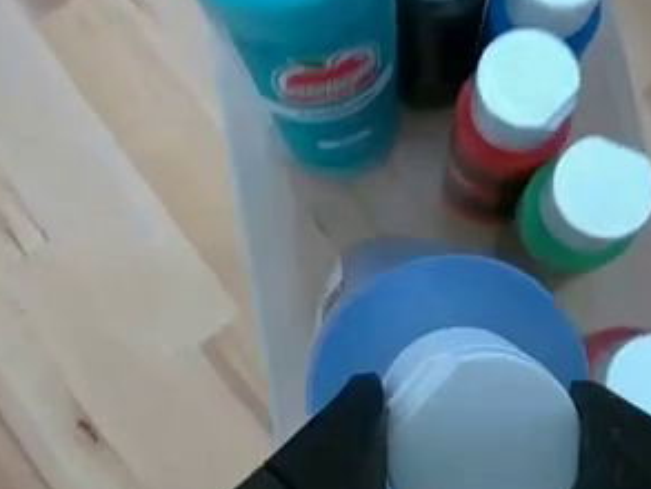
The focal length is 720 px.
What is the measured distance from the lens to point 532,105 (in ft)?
0.603

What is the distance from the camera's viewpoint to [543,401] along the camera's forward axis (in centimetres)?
9.0

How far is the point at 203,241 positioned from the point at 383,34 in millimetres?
130

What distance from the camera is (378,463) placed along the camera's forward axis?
0.083m

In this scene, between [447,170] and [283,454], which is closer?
[283,454]

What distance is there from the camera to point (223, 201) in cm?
29.5

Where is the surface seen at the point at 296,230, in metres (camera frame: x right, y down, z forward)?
(-0.011, -0.005, 0.289)

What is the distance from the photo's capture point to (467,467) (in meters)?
0.091

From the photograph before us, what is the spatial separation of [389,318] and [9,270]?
21.9 centimetres

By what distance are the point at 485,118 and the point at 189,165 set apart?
0.143 m

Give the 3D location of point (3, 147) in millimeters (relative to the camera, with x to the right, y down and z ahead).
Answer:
(-128, -38, 309)

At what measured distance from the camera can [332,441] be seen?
0.265 feet

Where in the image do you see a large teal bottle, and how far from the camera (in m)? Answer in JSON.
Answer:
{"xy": [298, 16], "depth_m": 0.160}

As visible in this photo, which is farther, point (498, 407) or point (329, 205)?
point (329, 205)

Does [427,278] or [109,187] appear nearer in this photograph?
[427,278]

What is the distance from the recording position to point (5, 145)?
0.309 meters

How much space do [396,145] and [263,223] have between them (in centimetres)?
6.1

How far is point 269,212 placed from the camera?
0.956ft
